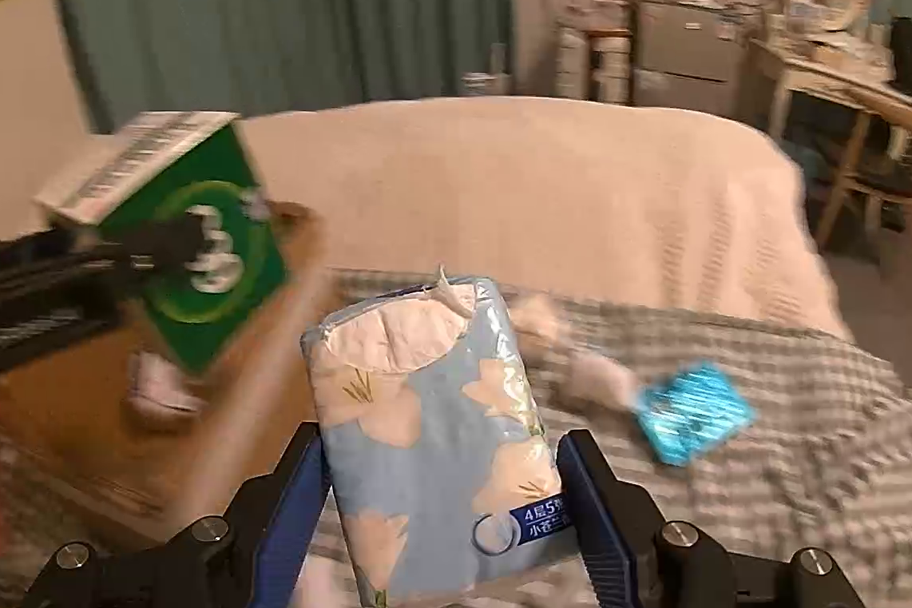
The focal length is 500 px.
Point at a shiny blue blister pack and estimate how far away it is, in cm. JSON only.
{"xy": [695, 411], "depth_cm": 37.7}
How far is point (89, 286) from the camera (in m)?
0.123
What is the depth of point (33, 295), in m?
0.109
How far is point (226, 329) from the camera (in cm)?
23.4
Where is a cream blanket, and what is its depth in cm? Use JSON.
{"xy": [527, 188], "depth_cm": 57.4}
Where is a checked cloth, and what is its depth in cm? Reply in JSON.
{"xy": [826, 478], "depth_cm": 30.4}
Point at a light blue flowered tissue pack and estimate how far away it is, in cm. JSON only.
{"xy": [431, 435], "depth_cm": 9.7}
